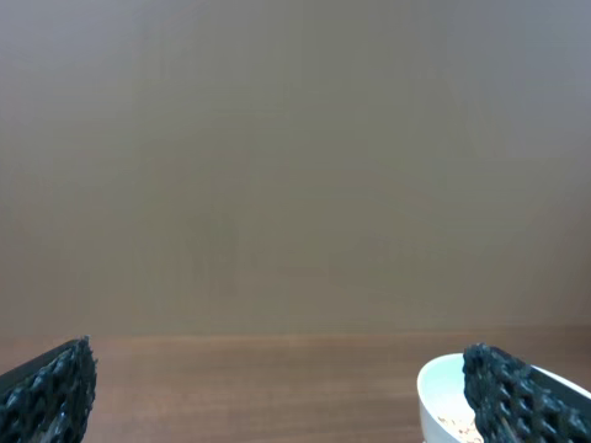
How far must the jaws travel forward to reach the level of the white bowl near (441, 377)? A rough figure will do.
22 cm
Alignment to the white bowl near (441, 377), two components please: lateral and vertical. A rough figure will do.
right by 15 cm and down by 25 cm
